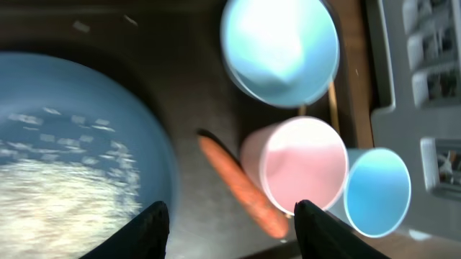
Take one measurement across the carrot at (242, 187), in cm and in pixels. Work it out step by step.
Real size: about 13.3 cm
Edges: (199, 139), (285, 235)
Size in the image = sqrt((285 - 199)^2 + (235 - 139)^2) = 129 px
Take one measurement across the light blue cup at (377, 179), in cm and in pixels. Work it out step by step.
Real size: about 7.6 cm
Edges: (360, 232), (387, 149)
Size in the image = sqrt((387 - 360)^2 + (232 - 149)^2) = 87 px
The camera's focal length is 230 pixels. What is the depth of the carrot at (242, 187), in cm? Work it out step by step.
Distance from the camera = focal length * real size / size in the image = 230 * 13.3 / 129 = 23.7 cm
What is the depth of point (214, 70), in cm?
24.3
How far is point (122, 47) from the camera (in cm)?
21.8
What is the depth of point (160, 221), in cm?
8.6
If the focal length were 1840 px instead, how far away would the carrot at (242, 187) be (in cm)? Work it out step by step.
Distance from the camera = focal length * real size / size in the image = 1840 * 13.3 / 129 = 189.7 cm
